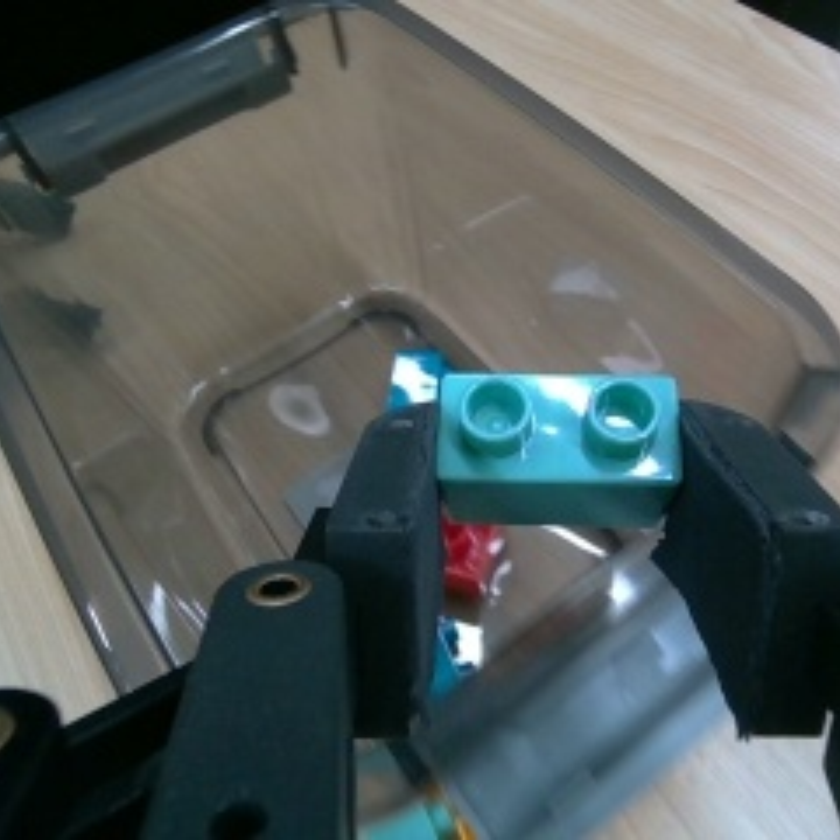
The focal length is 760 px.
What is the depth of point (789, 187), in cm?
38.0
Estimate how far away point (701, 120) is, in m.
0.413
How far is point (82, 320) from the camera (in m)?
0.284
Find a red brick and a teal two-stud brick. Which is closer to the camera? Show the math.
Red brick: at (467, 558), depth: about 26.7 cm
Teal two-stud brick: at (558, 449), depth: about 9.7 cm
Depths: 9.7 < 26.7
Closer: teal two-stud brick
